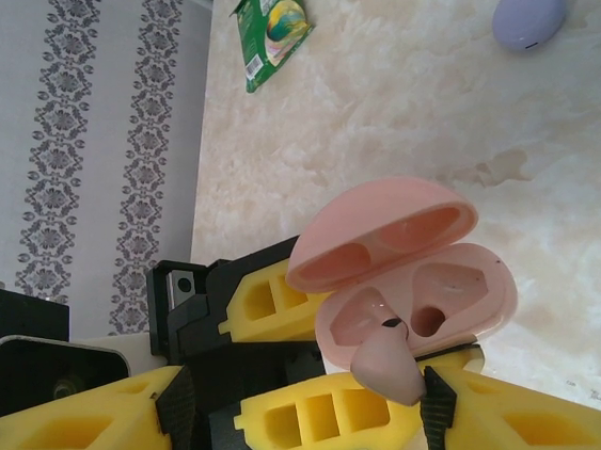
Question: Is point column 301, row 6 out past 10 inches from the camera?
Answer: Yes

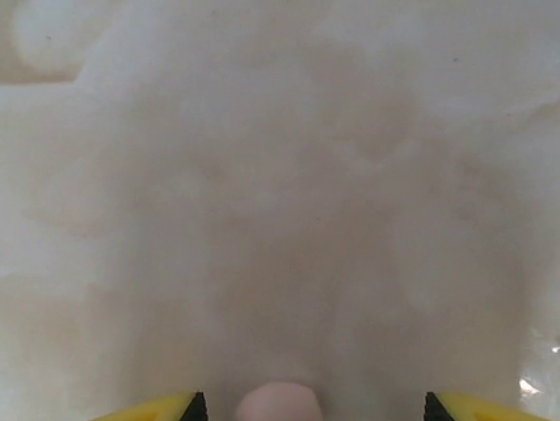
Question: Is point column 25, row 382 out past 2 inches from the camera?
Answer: Yes

